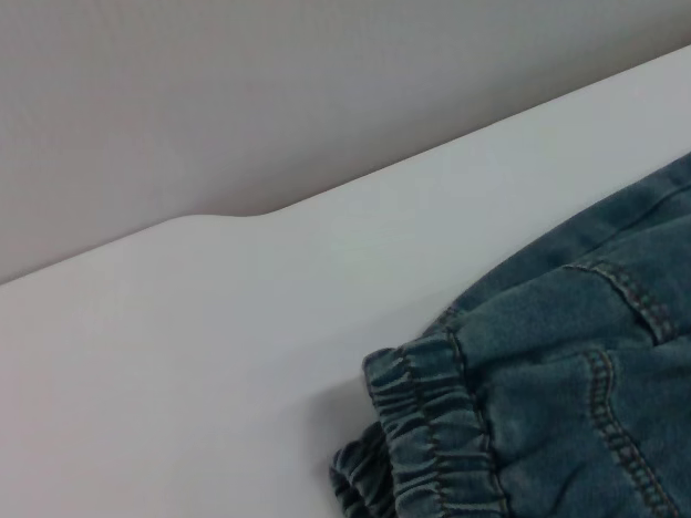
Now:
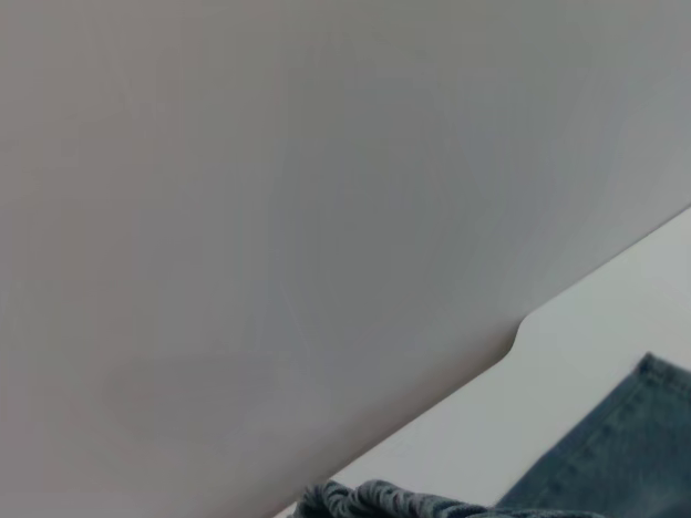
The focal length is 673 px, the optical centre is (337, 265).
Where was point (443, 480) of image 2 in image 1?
[614, 149]
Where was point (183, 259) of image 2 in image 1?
out of view
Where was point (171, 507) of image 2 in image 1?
[278, 120]
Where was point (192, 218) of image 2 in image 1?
out of view
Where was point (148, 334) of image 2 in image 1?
out of view
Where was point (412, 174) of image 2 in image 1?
out of view
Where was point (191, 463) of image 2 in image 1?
[310, 66]
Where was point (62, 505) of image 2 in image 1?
[155, 74]
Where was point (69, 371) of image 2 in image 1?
out of view
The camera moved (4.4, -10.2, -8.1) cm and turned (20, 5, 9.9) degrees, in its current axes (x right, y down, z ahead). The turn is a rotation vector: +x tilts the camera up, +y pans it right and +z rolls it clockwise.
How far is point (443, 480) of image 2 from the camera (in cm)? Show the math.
Match in image 1: (614, 149)
Lens distortion: small
Corrected for the turn = (614, 149) rotated by (-20, -5, -9.9) degrees = (542, 346)
Shift in y = 346 - 480 = -134 px
Pixels from centre = 346 - 265 = 81 px
Depth = (focal length · move down - pixels from centre · move ahead) / shift = (673 · (-10.2) - 81 · (-8.1)) / (-134) = (-6864.6 - (-656.1)) / (-134) = -6208.5 / (-134) = 46.3 cm
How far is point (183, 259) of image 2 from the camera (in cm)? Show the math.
Match in image 1: out of view, so can't triangulate
Estimated depth ≈ 37.3 cm
